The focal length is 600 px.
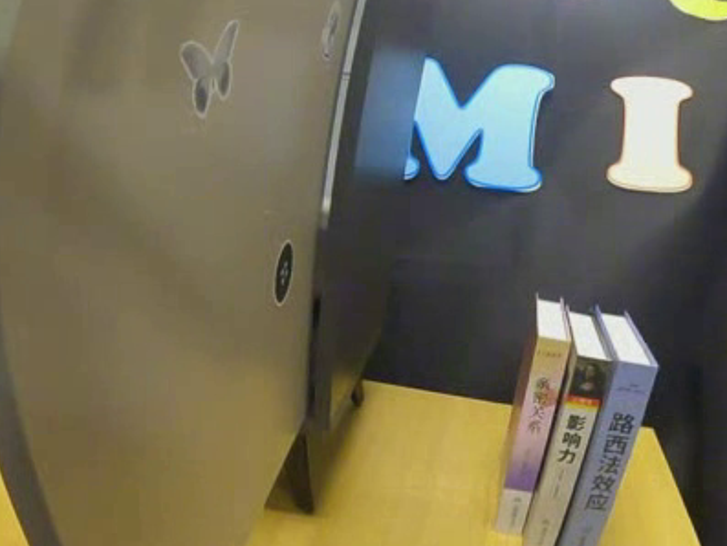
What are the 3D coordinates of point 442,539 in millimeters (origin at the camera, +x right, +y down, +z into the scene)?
(69, 285, 497)

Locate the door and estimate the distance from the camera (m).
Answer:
(158, 275), 0.215 m

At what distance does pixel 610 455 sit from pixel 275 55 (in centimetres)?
42.3

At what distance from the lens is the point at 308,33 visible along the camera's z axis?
1.063 ft

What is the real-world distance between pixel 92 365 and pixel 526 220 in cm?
93.3

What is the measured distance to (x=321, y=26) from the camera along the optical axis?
1.123 feet

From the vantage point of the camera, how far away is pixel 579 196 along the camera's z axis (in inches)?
39.29

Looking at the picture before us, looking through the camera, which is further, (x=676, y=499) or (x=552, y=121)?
(x=552, y=121)

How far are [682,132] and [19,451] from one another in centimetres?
112.3

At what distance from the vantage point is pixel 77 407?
16.5 centimetres

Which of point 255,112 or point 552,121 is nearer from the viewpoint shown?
point 255,112

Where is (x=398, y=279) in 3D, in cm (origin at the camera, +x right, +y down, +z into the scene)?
(6.2, 1.3, 104.7)

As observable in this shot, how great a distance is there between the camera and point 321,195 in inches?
17.39

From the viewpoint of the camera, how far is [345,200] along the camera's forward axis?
457 millimetres

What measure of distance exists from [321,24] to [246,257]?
0.17 m

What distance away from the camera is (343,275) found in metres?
0.50

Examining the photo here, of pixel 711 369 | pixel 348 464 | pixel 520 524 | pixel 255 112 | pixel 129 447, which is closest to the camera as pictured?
pixel 129 447

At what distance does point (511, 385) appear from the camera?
1004 mm
